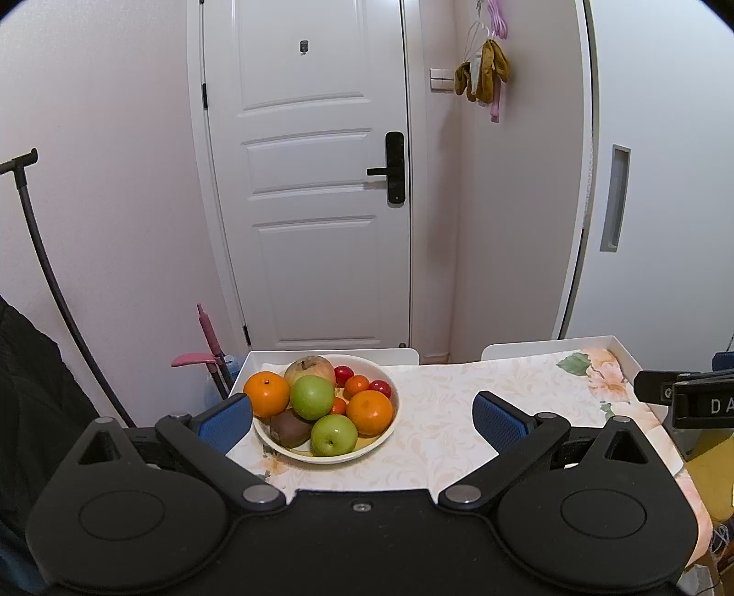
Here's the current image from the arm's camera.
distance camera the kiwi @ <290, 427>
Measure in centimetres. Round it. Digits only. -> 39
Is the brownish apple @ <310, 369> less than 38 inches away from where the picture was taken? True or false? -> True.
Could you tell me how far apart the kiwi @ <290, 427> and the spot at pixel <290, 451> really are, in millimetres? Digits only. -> 34
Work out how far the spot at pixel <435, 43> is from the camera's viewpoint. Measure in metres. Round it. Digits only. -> 0.91
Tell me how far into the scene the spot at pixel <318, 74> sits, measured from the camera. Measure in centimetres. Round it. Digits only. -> 99
